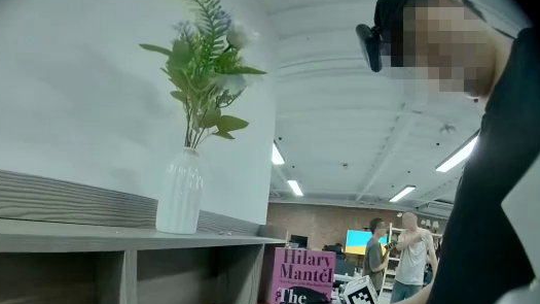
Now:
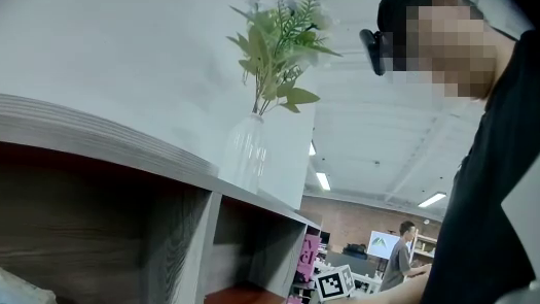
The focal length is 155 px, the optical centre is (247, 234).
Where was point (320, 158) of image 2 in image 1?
[290, 166]
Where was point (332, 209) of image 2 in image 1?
[307, 214]
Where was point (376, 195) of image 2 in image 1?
[348, 195]
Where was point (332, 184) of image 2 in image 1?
[304, 190]
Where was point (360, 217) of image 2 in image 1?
[335, 218]
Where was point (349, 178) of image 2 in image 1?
[320, 182]
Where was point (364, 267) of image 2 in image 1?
[343, 266]
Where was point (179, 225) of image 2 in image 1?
[112, 276]
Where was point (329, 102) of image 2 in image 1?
[291, 112]
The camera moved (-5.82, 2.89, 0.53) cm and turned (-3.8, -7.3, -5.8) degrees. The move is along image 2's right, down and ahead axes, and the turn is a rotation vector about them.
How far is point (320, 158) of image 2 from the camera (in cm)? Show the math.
Same point in image 1: (290, 166)
Lens distortion: too large to triangulate
Depth: about 293.3 cm
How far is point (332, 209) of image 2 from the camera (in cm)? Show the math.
Same point in image 1: (307, 214)
Lens distortion: too large to triangulate
Depth: about 403.2 cm
